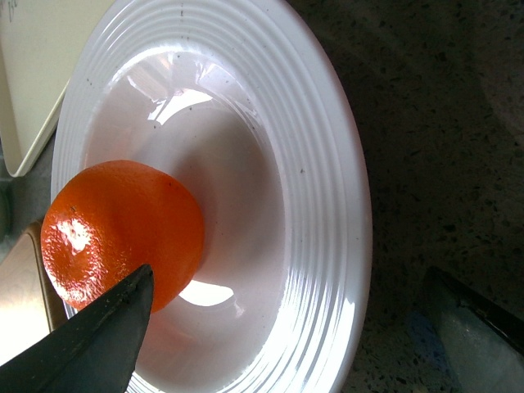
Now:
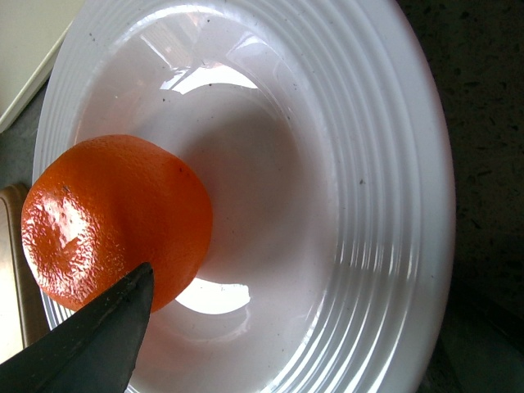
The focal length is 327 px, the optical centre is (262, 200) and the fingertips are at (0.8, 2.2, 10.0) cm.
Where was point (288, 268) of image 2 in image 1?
[269, 259]
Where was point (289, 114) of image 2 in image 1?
[252, 124]
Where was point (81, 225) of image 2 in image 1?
[87, 237]
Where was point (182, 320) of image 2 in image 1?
[188, 320]
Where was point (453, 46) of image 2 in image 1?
[377, 49]
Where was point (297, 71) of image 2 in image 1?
[247, 88]
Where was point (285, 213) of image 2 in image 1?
[261, 210]
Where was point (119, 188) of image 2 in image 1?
[115, 203]
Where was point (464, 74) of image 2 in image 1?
[388, 71]
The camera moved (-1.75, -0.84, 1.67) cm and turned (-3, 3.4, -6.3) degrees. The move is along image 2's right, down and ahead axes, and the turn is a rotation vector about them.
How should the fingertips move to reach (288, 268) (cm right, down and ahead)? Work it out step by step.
Match in image 1: (269, 259)
Lens distortion: small
Without the rotation = (269, 259) rotated by (3, -3.4, 6.3) degrees = (244, 241)
Disparity in x = 244 - 288 = -44 px
Pixels from centre = 244 - 262 = -18 px
Depth = (focal length * move right - pixels from centre * move ahead) / disparity = (327 * (-1.75) - (-18) * 1.67) / (-44) = (-572.25 - (-30.06)) / (-44) = -542.19 / (-44) = 12.3 cm
Right of the camera = (x - centre x) * depth / focal length = (288 - 262) * 12.3 / 327 = 1.0 cm
Down from the camera = (y - centre y) * depth / focal length = (268 - 200) * 12.3 / 327 = 2.6 cm
From the fingertips = (right, down, depth) - fingertips = (1.0, 2.6, 12.3) - (0.8, 2.2, 10.0) = (0.2, 0.4, 2.3) cm
Is that point where the fingertips would close? no
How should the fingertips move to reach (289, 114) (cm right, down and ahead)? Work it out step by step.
Match in image 1: (252, 124)
Lens distortion: small
Without the rotation = (252, 124) rotated by (3, -3.4, 6.3) degrees = (242, 104)
Disparity in x = 242 - 289 = -47 px
Pixels from centre = 242 - 262 = -20 px
Depth = (focal length * move right - pixels from centre * move ahead) / disparity = (327 * (-1.75) - (-20) * 1.67) / (-47) = (-572.25 - (-33.4)) / (-47) = -538.85 / (-47) = 11.5 cm
Right of the camera = (x - centre x) * depth / focal length = (289 - 262) * 11.5 / 327 = 0.9 cm
Down from the camera = (y - centre y) * depth / focal length = (114 - 200) * 11.5 / 327 = -3.0 cm
From the fingertips = (right, down, depth) - fingertips = (0.9, -3.0, 11.5) - (0.8, 2.2, 10.0) = (0.1, -5.2, 1.5) cm
Is that point where the fingertips would close? no
